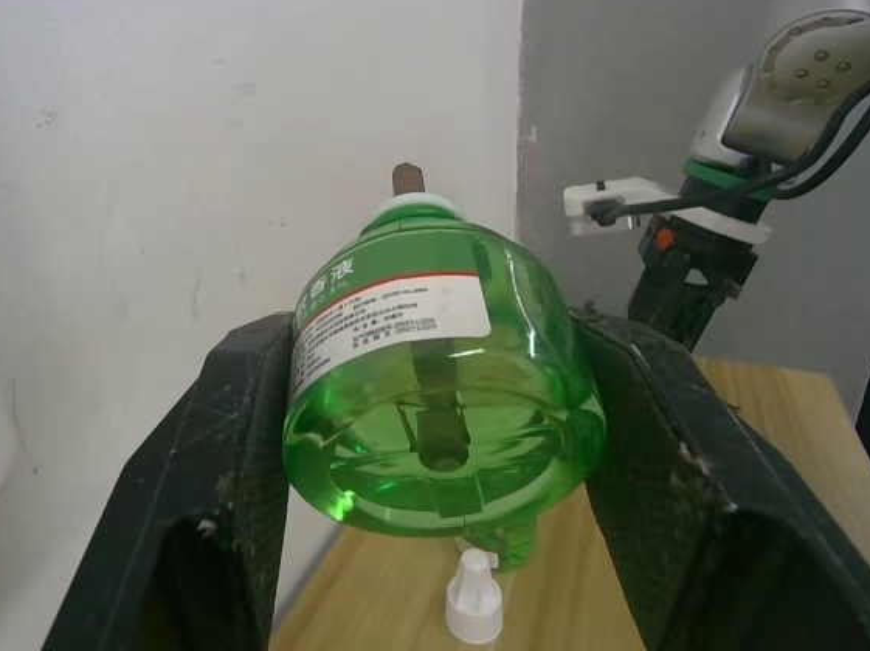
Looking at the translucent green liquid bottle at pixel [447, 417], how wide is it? Roughly 4.5 cm
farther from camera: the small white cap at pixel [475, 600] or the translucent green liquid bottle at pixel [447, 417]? The small white cap
